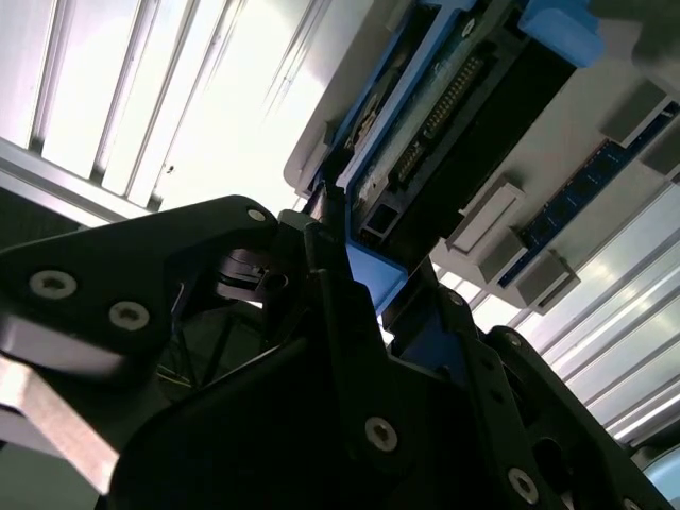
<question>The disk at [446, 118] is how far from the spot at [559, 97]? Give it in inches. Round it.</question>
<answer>7in</answer>
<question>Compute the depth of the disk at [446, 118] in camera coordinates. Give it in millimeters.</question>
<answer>107mm</answer>
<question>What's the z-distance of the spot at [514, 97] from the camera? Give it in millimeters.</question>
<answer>97mm</answer>
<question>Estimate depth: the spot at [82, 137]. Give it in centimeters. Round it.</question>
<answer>27cm</answer>
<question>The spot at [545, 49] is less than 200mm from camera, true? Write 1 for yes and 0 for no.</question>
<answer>1</answer>
